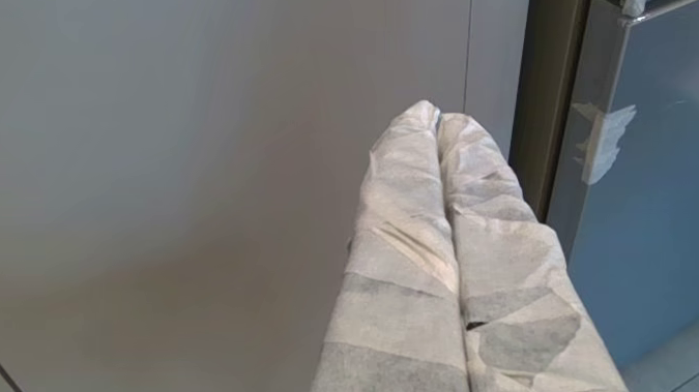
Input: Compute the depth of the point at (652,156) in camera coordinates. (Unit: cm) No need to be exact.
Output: approximately 73 cm
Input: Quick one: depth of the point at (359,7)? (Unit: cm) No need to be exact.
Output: approximately 50 cm
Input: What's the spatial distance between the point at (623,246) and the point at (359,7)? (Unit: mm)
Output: approximately 525 mm
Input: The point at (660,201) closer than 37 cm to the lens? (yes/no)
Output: no
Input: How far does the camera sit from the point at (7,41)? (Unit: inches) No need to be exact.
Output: approximately 15 in
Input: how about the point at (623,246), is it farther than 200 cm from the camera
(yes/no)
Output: no
